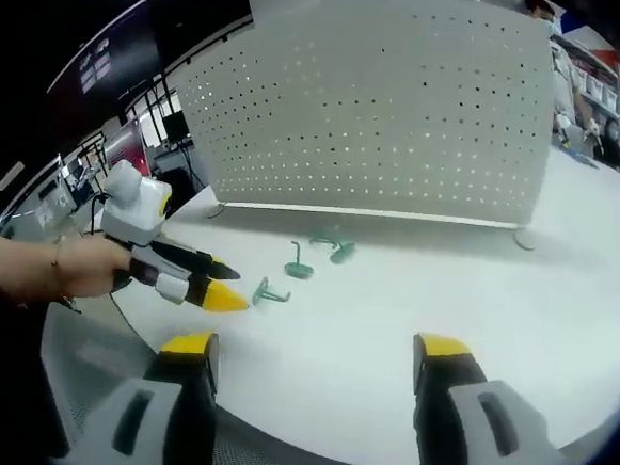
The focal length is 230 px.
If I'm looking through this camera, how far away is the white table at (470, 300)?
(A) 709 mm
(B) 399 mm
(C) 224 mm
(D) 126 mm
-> C
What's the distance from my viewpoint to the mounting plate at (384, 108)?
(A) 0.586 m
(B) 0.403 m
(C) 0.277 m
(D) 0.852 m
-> C
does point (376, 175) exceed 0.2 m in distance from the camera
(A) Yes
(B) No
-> A
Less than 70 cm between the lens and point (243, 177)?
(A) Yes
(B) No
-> A
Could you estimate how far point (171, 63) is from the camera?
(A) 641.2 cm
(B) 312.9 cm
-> B
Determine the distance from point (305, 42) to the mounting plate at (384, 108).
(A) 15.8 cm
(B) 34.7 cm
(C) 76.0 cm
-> A
